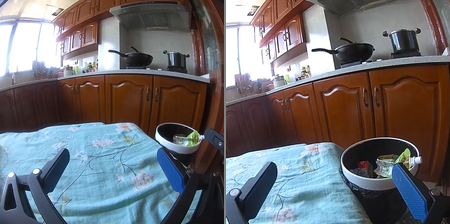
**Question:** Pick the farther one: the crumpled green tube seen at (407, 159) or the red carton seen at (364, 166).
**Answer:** the red carton

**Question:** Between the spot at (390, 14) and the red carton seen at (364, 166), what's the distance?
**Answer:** 133.3cm

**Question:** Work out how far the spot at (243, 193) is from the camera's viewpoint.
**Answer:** 5.9cm

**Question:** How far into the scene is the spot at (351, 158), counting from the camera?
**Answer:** 38.0cm

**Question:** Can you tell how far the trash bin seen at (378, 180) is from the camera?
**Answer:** 23.1cm

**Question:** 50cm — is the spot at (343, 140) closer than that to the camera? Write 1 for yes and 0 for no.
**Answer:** 0

